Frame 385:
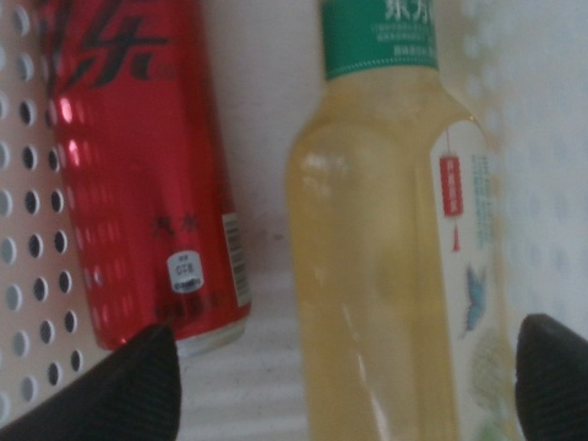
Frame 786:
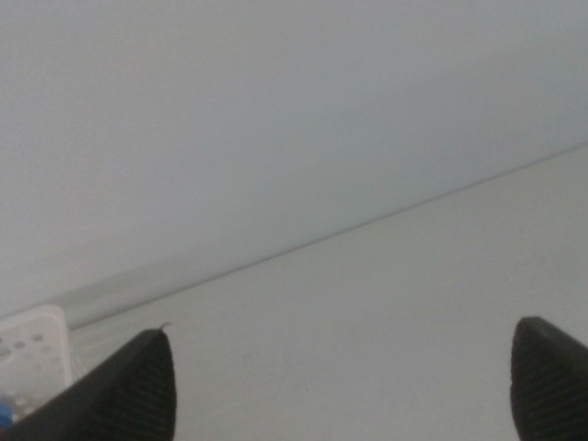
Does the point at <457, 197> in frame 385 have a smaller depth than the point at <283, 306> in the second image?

Yes

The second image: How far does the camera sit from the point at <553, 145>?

About 0.703 m

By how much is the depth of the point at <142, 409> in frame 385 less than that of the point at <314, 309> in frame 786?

0.501 m

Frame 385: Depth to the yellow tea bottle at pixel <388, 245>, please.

About 0.158 m

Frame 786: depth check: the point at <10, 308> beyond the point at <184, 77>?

Yes

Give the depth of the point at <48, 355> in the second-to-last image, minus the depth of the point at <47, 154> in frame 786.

-0.308 m

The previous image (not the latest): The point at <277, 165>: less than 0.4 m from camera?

Yes

